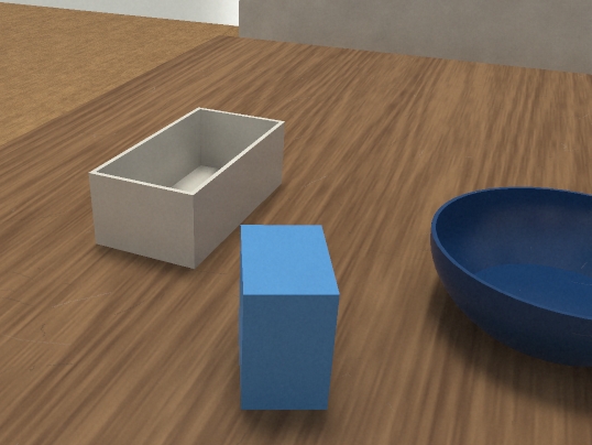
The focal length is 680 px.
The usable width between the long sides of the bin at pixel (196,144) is 5cm.
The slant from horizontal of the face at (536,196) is 84°.
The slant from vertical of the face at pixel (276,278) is 90°.
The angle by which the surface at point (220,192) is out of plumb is 0°.
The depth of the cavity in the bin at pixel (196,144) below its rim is 4cm.
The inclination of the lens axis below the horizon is 27°.
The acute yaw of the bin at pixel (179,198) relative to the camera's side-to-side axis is 70°.
